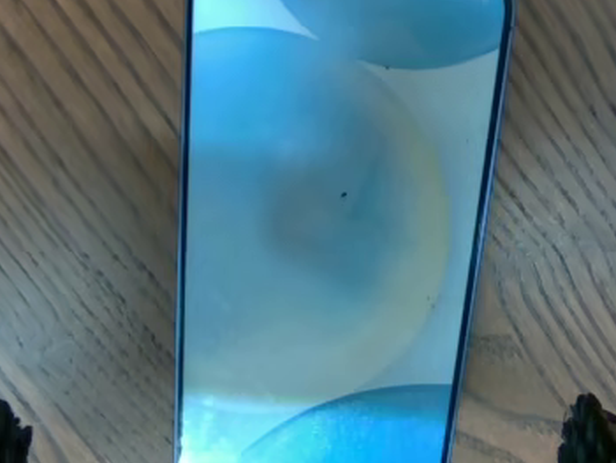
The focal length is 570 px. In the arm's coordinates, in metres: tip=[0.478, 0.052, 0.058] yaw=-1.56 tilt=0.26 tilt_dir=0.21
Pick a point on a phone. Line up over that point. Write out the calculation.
Phone: pixel (333, 231)
Where the gripper would land: (306, 319)
Offset right in the image ≈ 0.006 m
Offset up in the image ≈ 0.024 m
Image right, in the arm's axes = (cos(yaw), sin(yaw)) = (cos(-1.56), sin(-1.56)) = (0.011, -1.000)
Image up, in the arm's axes = (-sin(yaw), cos(yaw)) = (1.000, 0.011)
Move = offset right * image right + offset up * image up = 0.006 * (0.011, -1.000) + 0.024 * (1.000, 0.011) = (0.024, -0.006) m
Target = tip + move = (0.478, 0.052) + (0.024, -0.006) = (0.502, 0.046) m
Length of the move = sqrt(0.024^2 + (-0.006)^2) = 0.025 m
Lined up before the move (within 0.02 m)? 0.025 >= 0.02, so no
